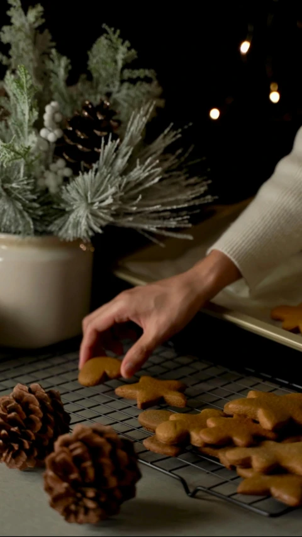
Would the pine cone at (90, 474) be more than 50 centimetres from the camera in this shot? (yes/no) Yes.
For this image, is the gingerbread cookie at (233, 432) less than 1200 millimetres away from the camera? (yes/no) Yes.
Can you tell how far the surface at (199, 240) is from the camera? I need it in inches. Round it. 50
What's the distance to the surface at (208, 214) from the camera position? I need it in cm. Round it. 130
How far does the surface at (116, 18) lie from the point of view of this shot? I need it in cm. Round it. 124
